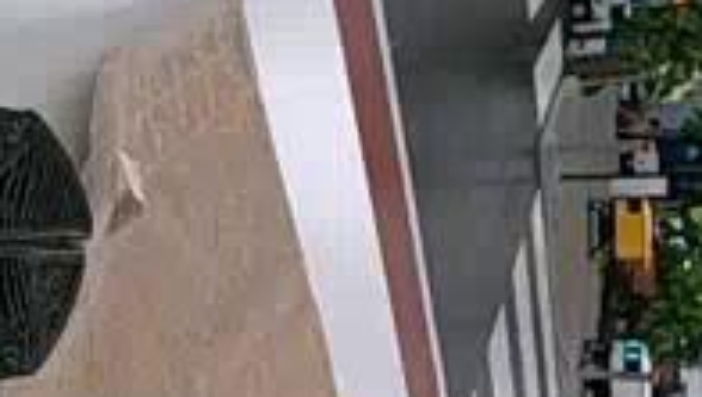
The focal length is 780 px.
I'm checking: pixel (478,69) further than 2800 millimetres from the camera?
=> yes
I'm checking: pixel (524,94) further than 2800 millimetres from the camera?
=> yes
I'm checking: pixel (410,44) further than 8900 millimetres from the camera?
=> no
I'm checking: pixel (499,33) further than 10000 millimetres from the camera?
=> no
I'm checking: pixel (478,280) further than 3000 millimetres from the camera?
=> yes
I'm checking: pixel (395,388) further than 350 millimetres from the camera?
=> yes
